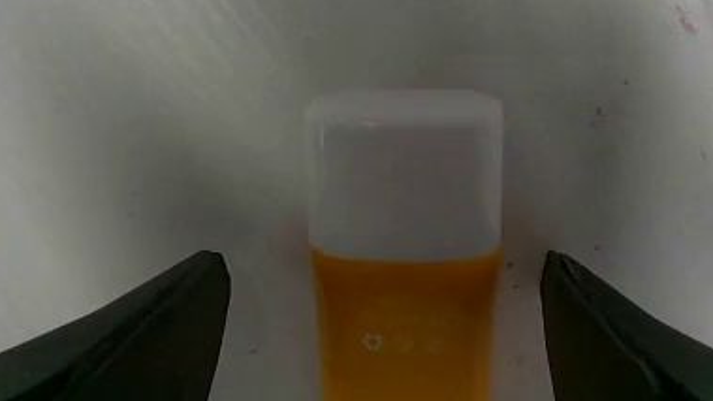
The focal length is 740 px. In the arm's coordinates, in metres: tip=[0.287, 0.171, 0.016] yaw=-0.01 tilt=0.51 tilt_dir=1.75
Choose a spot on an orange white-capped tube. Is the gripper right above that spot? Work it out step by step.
Orange white-capped tube: at (403, 160)
Going straight down, the gripper lands at: (383, 268)
Gap right in the image ≈ 0.006 m
Gap up in the image ≈ 0.029 m
Image right, in the arm's axes = (cos(yaw), sin(yaw)) = (cos(-0.01), sin(-0.01)) = (1.000, -0.010)
Image up, in the arm's axes = (-sin(yaw), cos(yaw)) = (0.010, 1.000)
Move = gap right · image right + gap up · image up = 0.006 · (1.000, -0.010) + 0.029 · (0.010, 1.000) = (0.006, 0.029) m
Goal = tip + move = (0.287, 0.171) + (0.006, 0.029) = (0.293, 0.200) m
Distance to move = √(0.006² + 0.029²) = 0.030 m
Lined up (within 0.02 m)? 0.030 ≥ 0.02, so no
